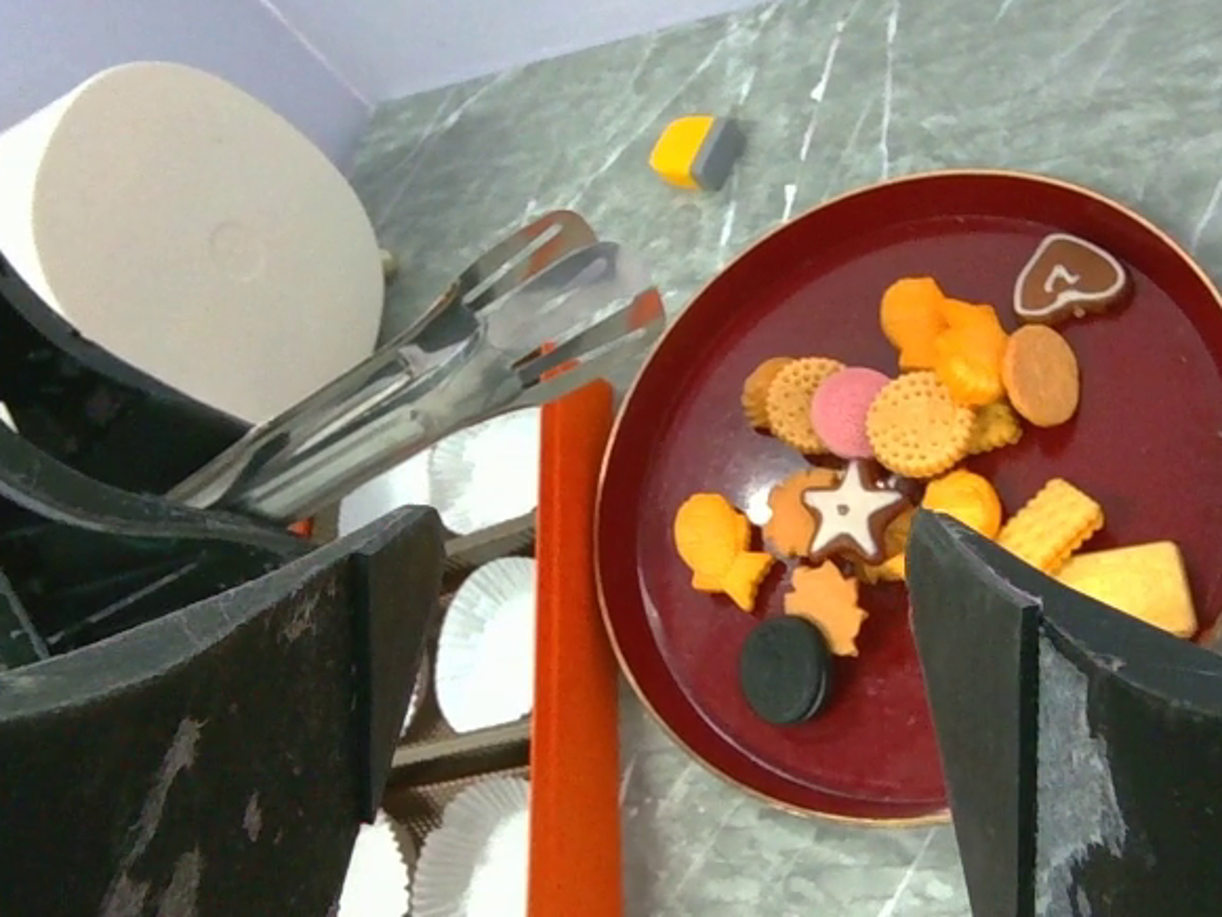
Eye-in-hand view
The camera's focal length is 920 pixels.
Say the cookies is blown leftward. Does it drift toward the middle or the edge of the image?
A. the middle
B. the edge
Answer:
A
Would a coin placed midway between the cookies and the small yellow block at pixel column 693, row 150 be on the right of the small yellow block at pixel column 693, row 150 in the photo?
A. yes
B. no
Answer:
A
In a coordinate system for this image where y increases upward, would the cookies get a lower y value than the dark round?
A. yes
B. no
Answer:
B
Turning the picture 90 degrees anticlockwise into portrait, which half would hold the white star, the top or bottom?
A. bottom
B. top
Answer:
B
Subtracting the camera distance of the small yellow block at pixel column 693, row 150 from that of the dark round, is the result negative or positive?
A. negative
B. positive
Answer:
A
